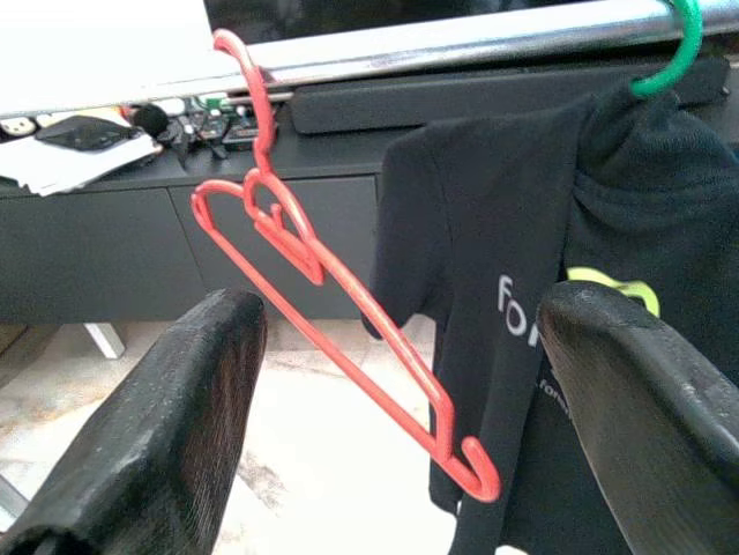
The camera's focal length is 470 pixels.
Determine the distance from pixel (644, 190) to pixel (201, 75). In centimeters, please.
Straight line: 23.9 centimeters.
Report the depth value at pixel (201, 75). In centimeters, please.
Depth: 23.7 centimeters.
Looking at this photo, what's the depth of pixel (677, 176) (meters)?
Approximately 0.230 meters.
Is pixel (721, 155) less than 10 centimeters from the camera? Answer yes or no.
No
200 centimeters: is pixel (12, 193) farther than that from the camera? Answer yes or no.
No
